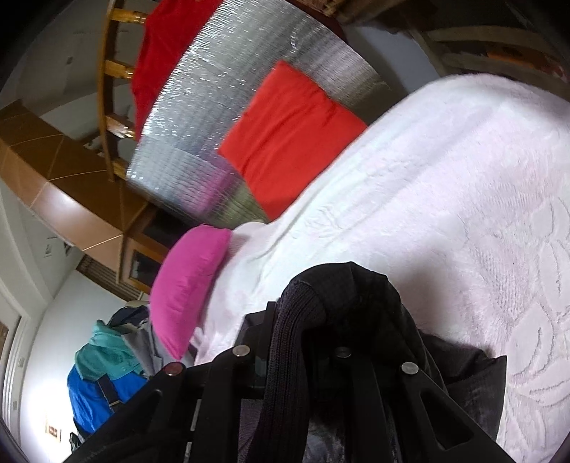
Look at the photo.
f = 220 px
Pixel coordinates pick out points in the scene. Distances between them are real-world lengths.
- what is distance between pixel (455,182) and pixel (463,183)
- 1.2 cm
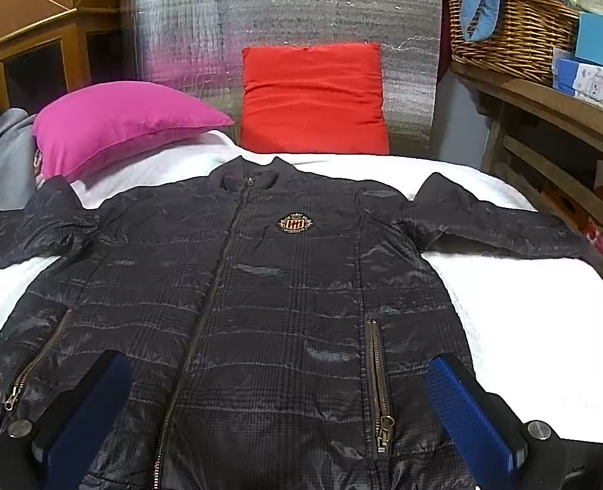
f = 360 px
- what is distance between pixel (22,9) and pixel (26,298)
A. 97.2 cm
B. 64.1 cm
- A. 97.2 cm
